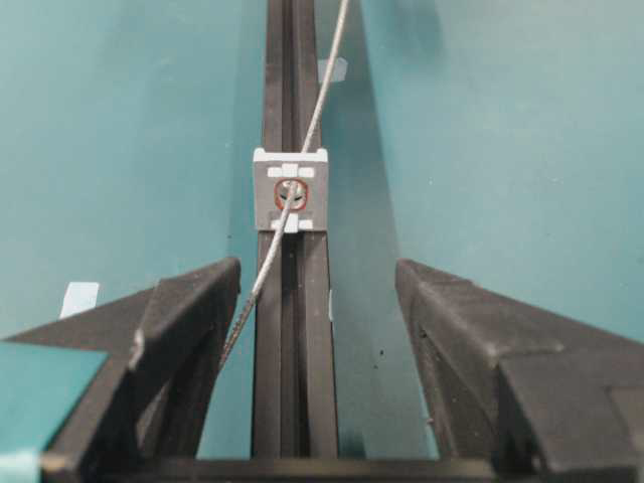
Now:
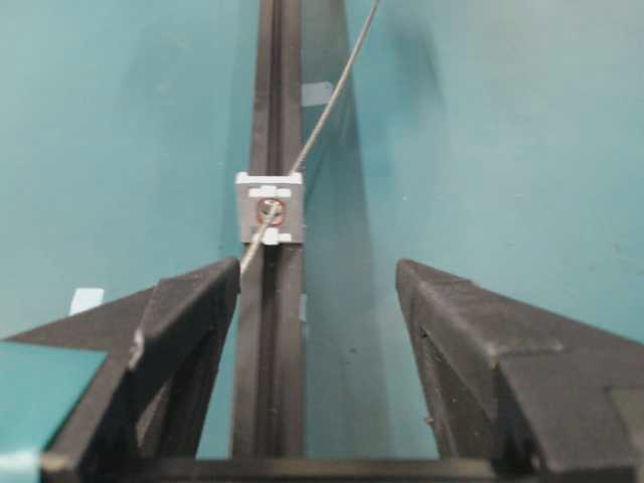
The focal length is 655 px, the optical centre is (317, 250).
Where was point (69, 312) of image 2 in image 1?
[62, 306]
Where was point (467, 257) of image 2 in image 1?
[503, 246]
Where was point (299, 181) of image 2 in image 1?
[324, 159]
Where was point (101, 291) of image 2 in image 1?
[95, 285]
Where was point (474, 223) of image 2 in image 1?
[508, 209]
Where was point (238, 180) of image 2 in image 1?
[256, 158]
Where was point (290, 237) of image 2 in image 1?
[312, 225]
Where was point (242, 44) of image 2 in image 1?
[248, 19]
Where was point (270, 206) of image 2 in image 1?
[288, 189]
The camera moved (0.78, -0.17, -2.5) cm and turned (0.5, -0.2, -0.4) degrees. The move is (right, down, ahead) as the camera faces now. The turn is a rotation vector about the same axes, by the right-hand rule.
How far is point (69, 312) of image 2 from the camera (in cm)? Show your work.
Match in image 1: (62, 306)
Lens distortion: small
With the camera's turn undone = (62, 306) rotated by (-0.5, 0.2, 0.4) degrees = (64, 310)
Shift in x = 64 − 69 = -5 px, too small to triangulate
Estimated depth ≈ 23.7 cm
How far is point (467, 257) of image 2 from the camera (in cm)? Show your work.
Match in image 1: (503, 246)
Lens distortion: small
With the camera's turn undone = (503, 246) rotated by (-0.5, 0.2, 0.4) degrees = (505, 253)
Shift in x = 505 − 467 = 38 px
Pixels from centre = 505 − 317 = 188 px
Depth = (focal length × move right − pixels from centre × move ahead) ÷ shift = (655 × 0.78 − 188 × (-2.5)) ÷ 38 = (510.9 − (-470)) ÷ 38 = 980.9 ÷ 38 = 25.8 cm
